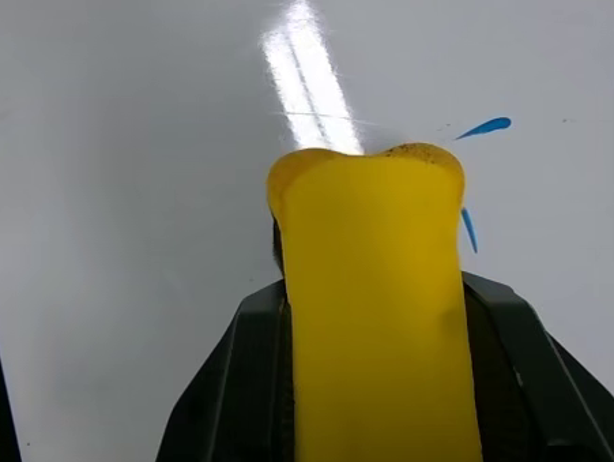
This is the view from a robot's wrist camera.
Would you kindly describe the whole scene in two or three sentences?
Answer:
A long yellow object with rounded end corners sits between dark gripper fingers, above a glossy, pale grey surface. There are blue marks on the surface to the right of the yellow object's end. A bright light reflects off the surface near the top of the view.
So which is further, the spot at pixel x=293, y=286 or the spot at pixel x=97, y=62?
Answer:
The spot at pixel x=97, y=62
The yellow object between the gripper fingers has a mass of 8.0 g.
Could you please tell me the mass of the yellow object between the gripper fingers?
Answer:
The yellow object has a mass of 8.0 g.
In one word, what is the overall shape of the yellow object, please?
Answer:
Rectangular
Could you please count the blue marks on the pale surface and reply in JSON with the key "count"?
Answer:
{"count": 2}
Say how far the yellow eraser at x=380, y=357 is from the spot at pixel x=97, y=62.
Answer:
Approx. 9.5 cm
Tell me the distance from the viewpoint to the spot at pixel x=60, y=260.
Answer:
Approx. 11.3 cm
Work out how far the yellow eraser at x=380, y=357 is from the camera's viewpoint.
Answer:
Approx. 7.5 cm
